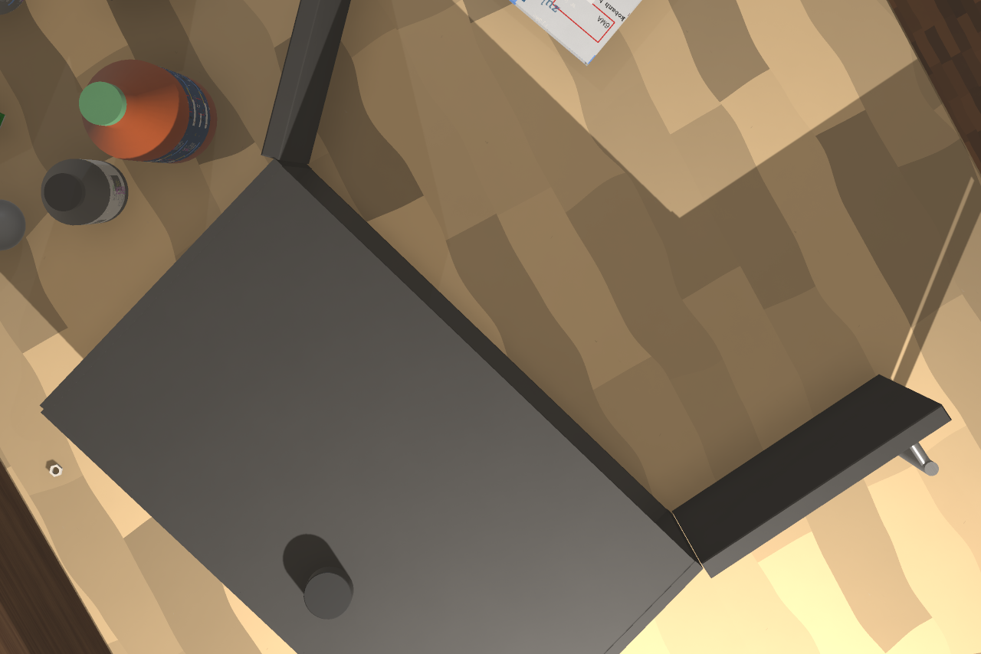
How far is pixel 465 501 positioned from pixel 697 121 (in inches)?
16.46

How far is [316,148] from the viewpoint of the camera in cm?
162.4

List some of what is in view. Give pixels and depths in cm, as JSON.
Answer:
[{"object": "bottle", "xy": [147, 113], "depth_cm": 139.6}]

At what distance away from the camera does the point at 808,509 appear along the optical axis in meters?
1.413

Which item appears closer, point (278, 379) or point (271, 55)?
point (278, 379)

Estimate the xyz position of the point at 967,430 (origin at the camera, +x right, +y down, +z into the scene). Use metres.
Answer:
(0.411, 0.089, 1.642)

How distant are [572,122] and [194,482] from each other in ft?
1.509

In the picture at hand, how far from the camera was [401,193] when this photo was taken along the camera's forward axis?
1.627m

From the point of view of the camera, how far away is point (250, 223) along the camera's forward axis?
4.584 ft

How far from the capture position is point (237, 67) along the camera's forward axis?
1.619 meters

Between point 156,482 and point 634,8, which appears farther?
point 634,8

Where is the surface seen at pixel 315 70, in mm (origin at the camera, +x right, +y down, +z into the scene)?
(-136, -199, 1478)

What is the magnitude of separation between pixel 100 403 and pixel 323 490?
0.577 feet

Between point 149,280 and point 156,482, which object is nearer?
point 156,482

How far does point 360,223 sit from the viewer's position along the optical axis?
1.621 metres

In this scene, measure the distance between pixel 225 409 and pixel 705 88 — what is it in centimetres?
50.8

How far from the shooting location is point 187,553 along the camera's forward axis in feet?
5.413

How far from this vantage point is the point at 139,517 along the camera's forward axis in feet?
5.405
